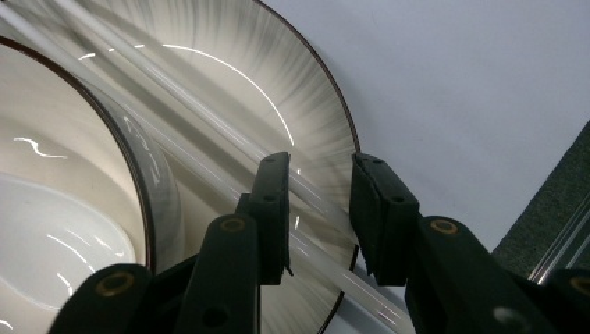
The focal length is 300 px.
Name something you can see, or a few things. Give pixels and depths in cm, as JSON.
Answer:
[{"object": "bowl", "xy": [56, 173], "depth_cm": 12.4}, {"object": "chopsticks", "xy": [210, 117], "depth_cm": 13.6}, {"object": "plate", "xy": [278, 91], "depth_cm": 13.2}]

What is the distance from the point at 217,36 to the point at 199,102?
0.029 m

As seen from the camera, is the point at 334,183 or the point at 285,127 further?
the point at 285,127

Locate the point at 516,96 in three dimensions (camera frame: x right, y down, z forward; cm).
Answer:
(11.4, -3.6, 15.4)

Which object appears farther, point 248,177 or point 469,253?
point 248,177

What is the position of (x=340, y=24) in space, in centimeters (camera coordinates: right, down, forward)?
(2.3, -7.1, 15.0)

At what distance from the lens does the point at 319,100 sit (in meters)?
0.123

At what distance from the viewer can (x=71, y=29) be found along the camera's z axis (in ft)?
0.434

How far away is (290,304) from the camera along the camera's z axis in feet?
0.422

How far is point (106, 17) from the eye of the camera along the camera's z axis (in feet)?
0.432

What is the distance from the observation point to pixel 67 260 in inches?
4.47

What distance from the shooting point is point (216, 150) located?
0.453ft

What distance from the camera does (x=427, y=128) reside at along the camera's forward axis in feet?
0.497

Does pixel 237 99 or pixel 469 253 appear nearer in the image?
pixel 469 253

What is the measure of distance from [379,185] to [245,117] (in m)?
0.077

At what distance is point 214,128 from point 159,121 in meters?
0.026

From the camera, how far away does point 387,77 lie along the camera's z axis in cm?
15.1

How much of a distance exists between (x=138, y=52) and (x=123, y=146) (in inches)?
3.27
